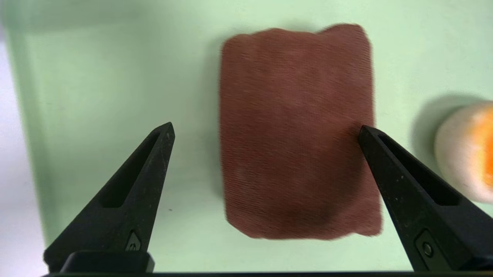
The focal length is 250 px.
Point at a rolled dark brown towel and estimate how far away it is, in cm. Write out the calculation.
Location: (297, 130)
Edges: (291, 31), (304, 238)
Apparent size = √((304 - 291)² + (238 - 31)²) = 207 px
Real size ≈ 11.3 cm
Depth = focal length × real size / apparent size = 250 × 11.3 / 207 = 13.6 cm
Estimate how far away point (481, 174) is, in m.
0.15
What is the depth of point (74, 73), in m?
0.18
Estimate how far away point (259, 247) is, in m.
0.19
